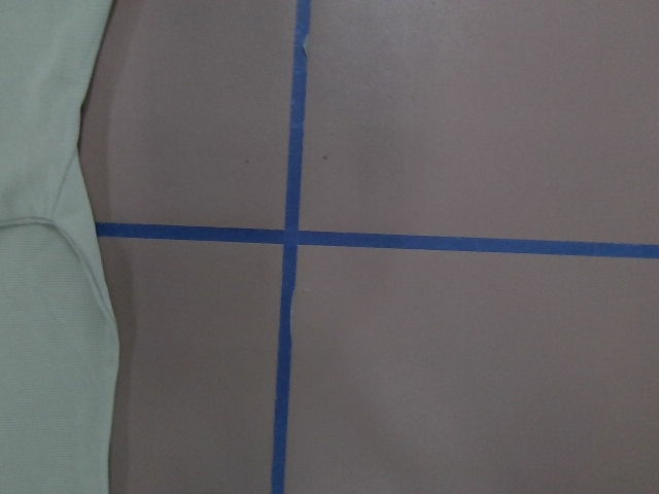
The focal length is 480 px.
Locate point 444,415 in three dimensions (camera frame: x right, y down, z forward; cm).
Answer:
(8.2, 12.2, 34.2)

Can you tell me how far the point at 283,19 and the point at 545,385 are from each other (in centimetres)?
32.0

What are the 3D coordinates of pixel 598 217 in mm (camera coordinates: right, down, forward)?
(192, -20, 341)

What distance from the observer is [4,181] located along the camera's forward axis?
1.073 ft

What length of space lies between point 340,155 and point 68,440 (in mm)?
278

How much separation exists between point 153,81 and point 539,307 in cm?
31.5

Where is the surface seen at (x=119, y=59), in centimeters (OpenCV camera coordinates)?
(-14.7, -13.0, 33.1)

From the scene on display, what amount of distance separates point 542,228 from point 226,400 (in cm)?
25.7

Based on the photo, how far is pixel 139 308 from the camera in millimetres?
336

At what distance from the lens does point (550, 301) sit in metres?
0.342

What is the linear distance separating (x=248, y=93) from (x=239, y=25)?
47mm

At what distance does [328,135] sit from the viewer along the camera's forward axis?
33.4 cm

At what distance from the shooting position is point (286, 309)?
33.8 cm

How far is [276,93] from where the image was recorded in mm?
333

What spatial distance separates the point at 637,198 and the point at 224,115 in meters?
0.300

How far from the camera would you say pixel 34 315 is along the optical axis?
0.332 metres

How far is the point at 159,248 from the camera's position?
1.099 ft

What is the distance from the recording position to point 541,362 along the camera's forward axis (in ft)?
1.126
